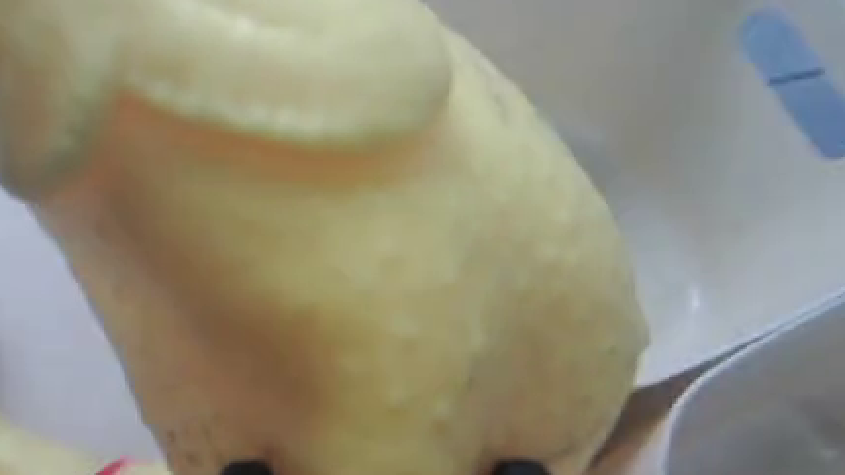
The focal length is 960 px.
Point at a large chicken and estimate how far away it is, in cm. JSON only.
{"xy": [353, 273], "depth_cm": 10.0}
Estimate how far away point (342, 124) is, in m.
0.097
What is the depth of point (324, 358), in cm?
10.2
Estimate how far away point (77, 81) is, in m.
0.093
